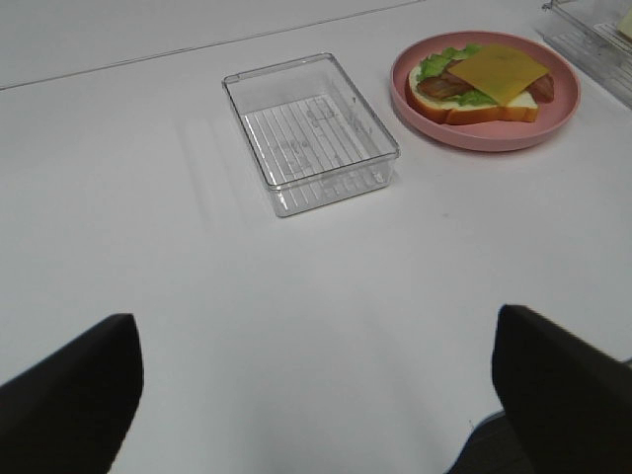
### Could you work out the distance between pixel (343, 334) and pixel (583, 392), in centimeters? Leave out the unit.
31.1

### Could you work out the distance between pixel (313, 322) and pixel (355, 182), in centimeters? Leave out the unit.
14.9

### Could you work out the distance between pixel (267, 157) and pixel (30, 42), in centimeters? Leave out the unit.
44.0

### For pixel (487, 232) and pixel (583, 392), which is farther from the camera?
pixel (487, 232)

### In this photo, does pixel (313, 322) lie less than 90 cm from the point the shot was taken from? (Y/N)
Y

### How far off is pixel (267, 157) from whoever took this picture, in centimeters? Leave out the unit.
53.1

